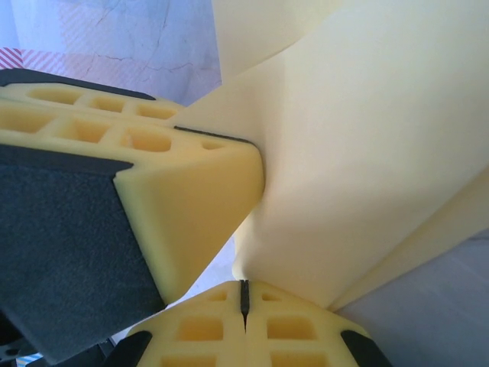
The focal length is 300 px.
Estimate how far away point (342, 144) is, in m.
0.065
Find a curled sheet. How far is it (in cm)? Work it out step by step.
Location: (364, 118)
Edges: (298, 40), (418, 227)
Apparent span = √((418 - 298)² + (227 - 40)²) = 222 px
Real span ≈ 4.8 cm
Depth = focal length × real span / apparent span = 300 × 4.8 / 222 = 6.5 cm
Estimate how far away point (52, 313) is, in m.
0.063
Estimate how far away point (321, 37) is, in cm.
6.4
